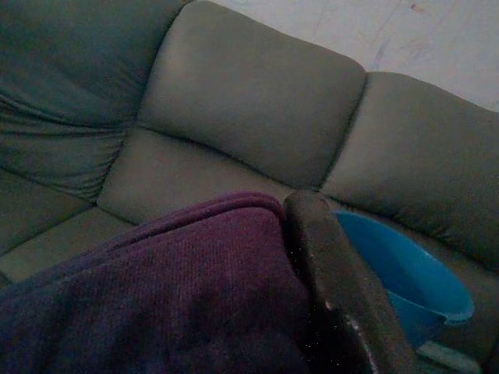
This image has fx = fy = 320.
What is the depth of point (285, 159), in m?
0.71
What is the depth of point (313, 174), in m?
0.72
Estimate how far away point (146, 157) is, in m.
0.74
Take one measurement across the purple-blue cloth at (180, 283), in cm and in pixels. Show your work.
Physical span ≈ 5.9 cm
Endpoints: (19, 283), (300, 283)
Apparent span = 300 − 19 = 281 px
